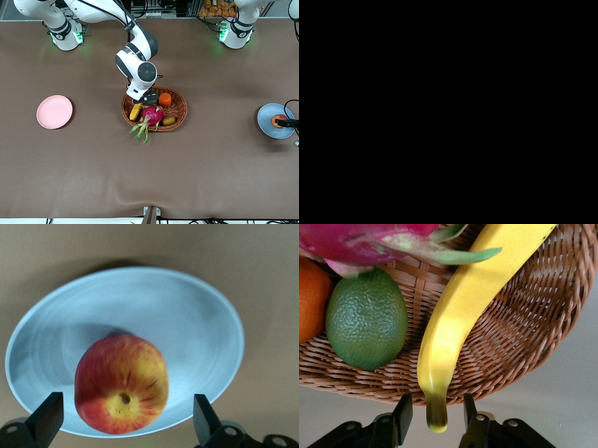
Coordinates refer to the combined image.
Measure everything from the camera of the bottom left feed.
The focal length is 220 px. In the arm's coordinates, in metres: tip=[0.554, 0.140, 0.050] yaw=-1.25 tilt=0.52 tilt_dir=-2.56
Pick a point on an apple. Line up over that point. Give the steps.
Apple: pixel (120, 384)
Going straight down, the gripper lands at: (129, 407)
Gap right in the picture: about -0.004 m
Gap up in the picture: about 0.031 m
Picture right, in the arm's axes = (cos(yaw), sin(yaw)) = (cos(-1.25), sin(-1.25)) = (0.315, -0.949)
Picture up, in the arm's axes = (-sin(yaw), cos(yaw)) = (0.949, 0.315)
Move = gap right * picture right + gap up * picture up = -0.004 * (0.315, -0.949) + 0.031 * (0.949, 0.315) = (0.028, 0.014) m
New position = tip + move = (0.554, 0.140) + (0.028, 0.014) = (0.582, 0.154) m
Distance to move = sqrt(0.028^2 + 0.014^2) = 0.031 m
Lined up before moving (within 0.02 m)? 0.031 >= 0.02, so no
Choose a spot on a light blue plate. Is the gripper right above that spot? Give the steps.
Light blue plate: pixel (199, 320)
Going straight down, the gripper lands at: (129, 407)
Gap right in the picture: about 0.066 m
Gap up in the picture: about 0.038 m
Picture right, in the arm's axes = (cos(yaw), sin(yaw)) = (cos(-1.25), sin(-1.25)) = (0.315, -0.949)
Picture up, in the arm's axes = (-sin(yaw), cos(yaw)) = (0.949, 0.315)
Move = gap right * picture right + gap up * picture up = 0.066 * (0.315, -0.949) + 0.038 * (0.949, 0.315) = (0.057, -0.051) m
New position = tip + move = (0.554, 0.140) + (0.057, -0.051) = (0.611, 0.089) m
Distance to move = sqrt(0.057^2 + (-0.051)^2) = 0.076 m
Lined up (within 0.02 m)? 0.076 >= 0.02, so no
